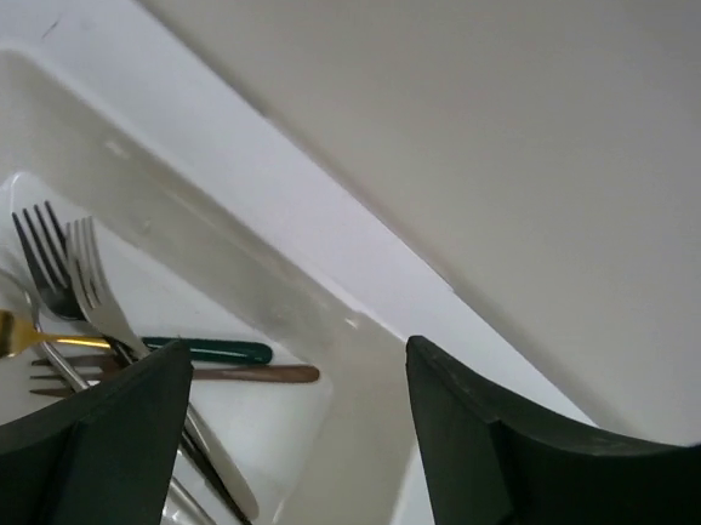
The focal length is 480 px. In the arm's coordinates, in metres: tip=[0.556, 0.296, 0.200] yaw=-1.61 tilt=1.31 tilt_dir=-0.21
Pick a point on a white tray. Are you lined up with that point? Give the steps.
White tray: at (243, 262)
Where the gripper would land if lowered straight down: (167, 410)
Offset right in the picture: about 0.017 m
Offset up in the picture: about 0.071 m
Picture right, in the arm's axes = (cos(yaw), sin(yaw)) = (cos(-1.61), sin(-1.61)) = (-0.039, -0.999)
Picture up, in the arm's axes = (-sin(yaw), cos(yaw)) = (0.999, -0.039)
Move = offset right * picture right + offset up * picture up = 0.017 * (-0.039, -0.999) + 0.071 * (0.999, -0.039) = (0.070, -0.020) m
Target = tip + move = (0.556, 0.296) + (0.070, -0.020) = (0.626, 0.276) m
Length of the move = sqrt(0.070^2 + (-0.020)^2) = 0.073 m
Lined up (within 0.02 m)? 0.073 >= 0.02, so no
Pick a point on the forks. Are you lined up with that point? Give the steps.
Forks: at (95, 278)
Where the gripper would land if lowered straight down: (167, 410)
Offset right in the picture: about -0.050 m
Offset up in the picture: about 0.063 m
Picture right, in the arm's axes = (cos(yaw), sin(yaw)) = (cos(-1.61), sin(-1.61)) = (-0.039, -0.999)
Picture up, in the arm's axes = (-sin(yaw), cos(yaw)) = (0.999, -0.039)
Move = offset right * picture right + offset up * picture up = -0.050 * (-0.039, -0.999) + 0.063 * (0.999, -0.039) = (0.065, 0.047) m
Target = tip + move = (0.556, 0.296) + (0.065, 0.047) = (0.621, 0.343) m
Length of the move = sqrt(0.065^2 + 0.047^2) = 0.080 m
Lined up (within 0.02 m)? 0.080 >= 0.02, so no
